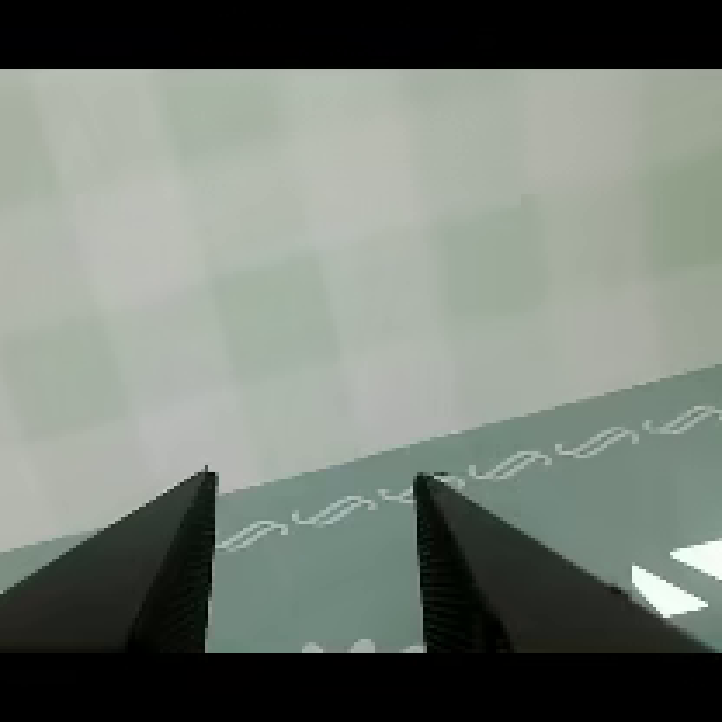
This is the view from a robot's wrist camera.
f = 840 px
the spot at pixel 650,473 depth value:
33 centimetres
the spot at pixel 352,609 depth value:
33 centimetres
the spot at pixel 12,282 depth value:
27 centimetres
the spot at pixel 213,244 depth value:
28 centimetres
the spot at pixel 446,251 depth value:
29 centimetres
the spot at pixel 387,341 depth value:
30 centimetres
